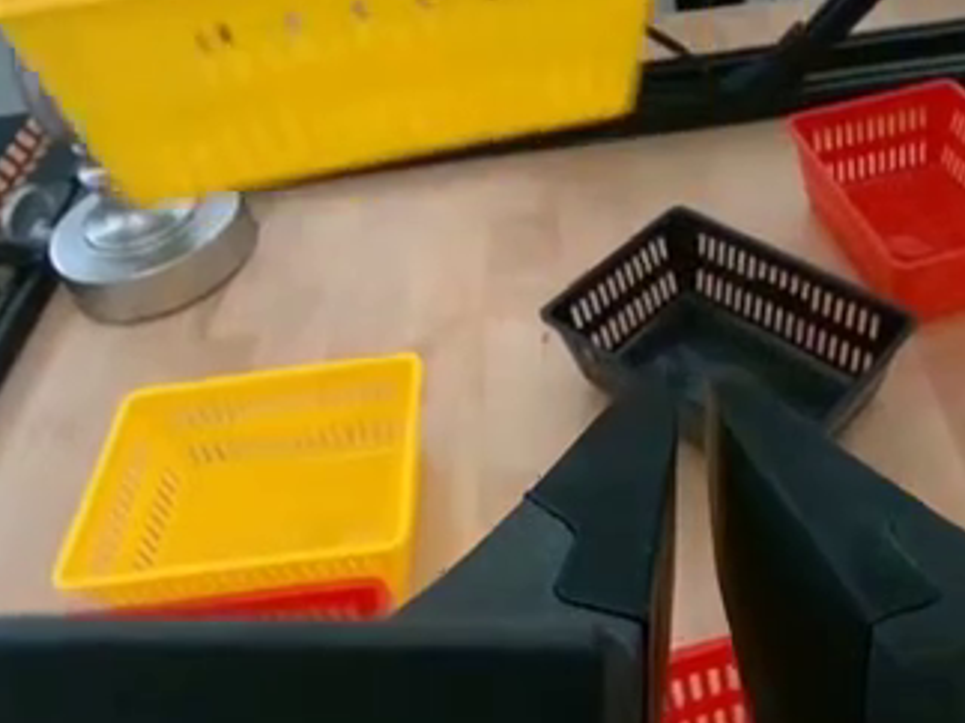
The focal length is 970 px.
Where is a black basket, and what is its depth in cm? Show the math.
Location: (697, 306)
Endpoints: (689, 399), (762, 242)
Span in pixels = √((762 − 689)² + (399 − 242)²) = 173 px
Real span ≈ 9.1 cm
Distance from the camera = focal length × real span ÷ span in pixels = 970 × 9.1 ÷ 173 = 51.0 cm
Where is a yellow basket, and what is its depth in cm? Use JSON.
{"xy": [333, 10], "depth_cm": 20.4}
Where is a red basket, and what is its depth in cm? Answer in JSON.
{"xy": [951, 216], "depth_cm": 58.8}
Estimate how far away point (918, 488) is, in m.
0.45
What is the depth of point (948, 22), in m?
0.72
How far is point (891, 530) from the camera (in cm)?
6.9
